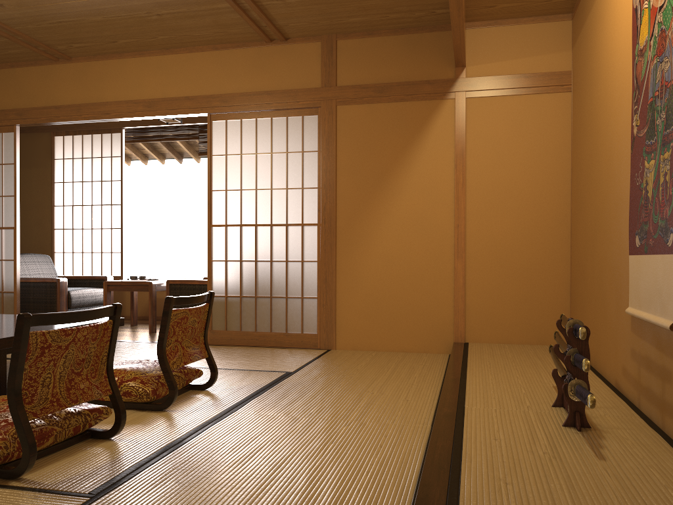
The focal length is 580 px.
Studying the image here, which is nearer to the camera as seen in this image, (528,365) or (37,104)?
(528,365)

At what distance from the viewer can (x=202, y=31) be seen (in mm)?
4559

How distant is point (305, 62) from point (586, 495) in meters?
3.95

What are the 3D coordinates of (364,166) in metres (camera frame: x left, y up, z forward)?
(-0.22, 0.77, 4.58)

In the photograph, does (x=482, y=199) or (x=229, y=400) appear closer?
(x=229, y=400)

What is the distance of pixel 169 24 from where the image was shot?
4433mm

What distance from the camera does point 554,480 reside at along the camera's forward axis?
1663 millimetres

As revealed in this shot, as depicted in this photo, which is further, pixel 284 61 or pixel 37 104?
pixel 37 104

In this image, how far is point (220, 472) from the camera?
1.97 meters

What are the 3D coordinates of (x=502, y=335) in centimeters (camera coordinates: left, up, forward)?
(-124, -53, 435)

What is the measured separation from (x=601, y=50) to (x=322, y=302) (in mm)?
2599

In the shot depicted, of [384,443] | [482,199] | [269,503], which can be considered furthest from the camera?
[482,199]

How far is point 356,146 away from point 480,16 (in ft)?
4.26

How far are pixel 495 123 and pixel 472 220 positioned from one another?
0.74m

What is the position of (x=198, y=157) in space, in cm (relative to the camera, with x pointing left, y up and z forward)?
(202, 157, 856)

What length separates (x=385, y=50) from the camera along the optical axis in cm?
453

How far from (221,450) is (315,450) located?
356 mm

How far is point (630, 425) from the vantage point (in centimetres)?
222

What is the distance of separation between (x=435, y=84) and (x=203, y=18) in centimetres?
180

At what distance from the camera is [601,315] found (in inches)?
126

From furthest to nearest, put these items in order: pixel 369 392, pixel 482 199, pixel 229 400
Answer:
pixel 482 199 → pixel 369 392 → pixel 229 400

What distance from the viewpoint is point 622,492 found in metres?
1.58

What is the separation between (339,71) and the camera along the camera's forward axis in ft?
15.1
